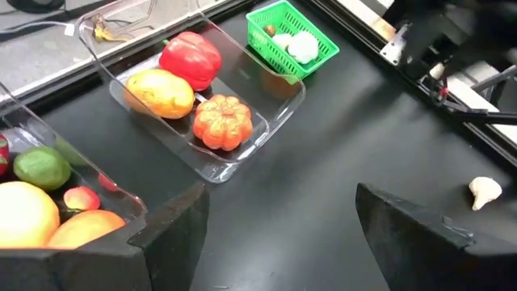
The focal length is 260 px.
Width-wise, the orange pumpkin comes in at 77 mm.
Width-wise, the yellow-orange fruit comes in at 57 mm.
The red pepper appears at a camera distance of 366 mm.
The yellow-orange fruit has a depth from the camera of 339 mm.
